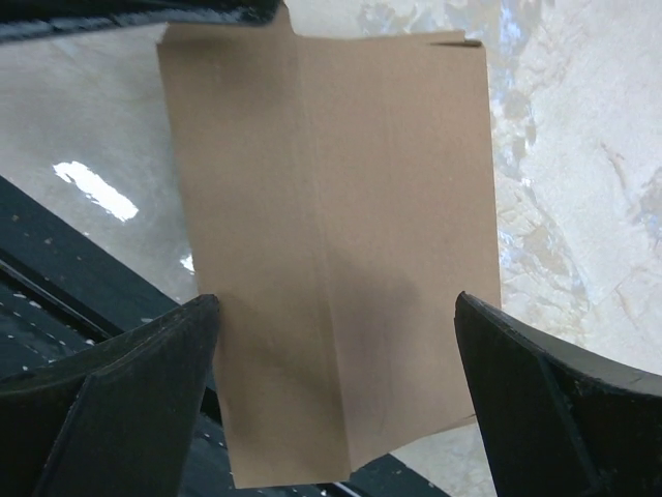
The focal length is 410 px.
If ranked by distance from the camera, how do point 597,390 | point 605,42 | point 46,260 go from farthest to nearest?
1. point 605,42
2. point 46,260
3. point 597,390

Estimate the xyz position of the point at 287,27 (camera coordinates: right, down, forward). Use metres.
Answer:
(-0.019, -0.082, 0.145)

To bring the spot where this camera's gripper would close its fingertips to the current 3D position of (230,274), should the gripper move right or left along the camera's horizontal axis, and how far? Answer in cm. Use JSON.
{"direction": "left", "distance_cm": 3.9}

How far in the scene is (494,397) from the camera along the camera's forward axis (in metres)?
0.111

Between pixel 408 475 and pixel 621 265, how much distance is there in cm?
19.8

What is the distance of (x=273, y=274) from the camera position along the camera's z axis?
154 millimetres

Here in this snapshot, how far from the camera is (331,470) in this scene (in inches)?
6.57

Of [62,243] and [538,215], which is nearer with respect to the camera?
[62,243]

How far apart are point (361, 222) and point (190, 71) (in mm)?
82

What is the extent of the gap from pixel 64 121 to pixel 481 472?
32.1 cm

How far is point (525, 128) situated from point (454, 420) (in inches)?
6.81

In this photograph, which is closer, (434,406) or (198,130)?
(198,130)

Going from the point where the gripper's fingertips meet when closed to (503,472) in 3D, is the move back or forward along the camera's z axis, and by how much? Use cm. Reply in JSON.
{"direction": "back", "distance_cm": 4.4}

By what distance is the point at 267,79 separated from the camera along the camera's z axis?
0.146m

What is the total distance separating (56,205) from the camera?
0.201 m

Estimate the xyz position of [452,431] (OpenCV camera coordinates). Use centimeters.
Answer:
(7.3, 11.4, 26.2)

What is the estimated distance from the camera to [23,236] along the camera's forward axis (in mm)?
198

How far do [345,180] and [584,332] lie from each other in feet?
0.702

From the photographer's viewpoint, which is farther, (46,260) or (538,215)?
(538,215)

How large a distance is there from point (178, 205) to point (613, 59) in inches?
10.78

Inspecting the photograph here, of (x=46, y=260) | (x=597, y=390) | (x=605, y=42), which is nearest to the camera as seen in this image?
(x=597, y=390)

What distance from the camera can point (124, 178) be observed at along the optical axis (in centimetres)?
20.5

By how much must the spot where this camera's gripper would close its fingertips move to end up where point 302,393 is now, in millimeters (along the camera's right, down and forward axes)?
(-13, 37, 12)

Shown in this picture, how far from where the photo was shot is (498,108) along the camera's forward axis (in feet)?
0.783

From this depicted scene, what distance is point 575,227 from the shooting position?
0.850 ft

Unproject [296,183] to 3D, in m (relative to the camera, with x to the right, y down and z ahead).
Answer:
(-0.016, -0.026, 0.152)

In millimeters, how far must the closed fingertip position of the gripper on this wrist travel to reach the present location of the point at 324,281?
12
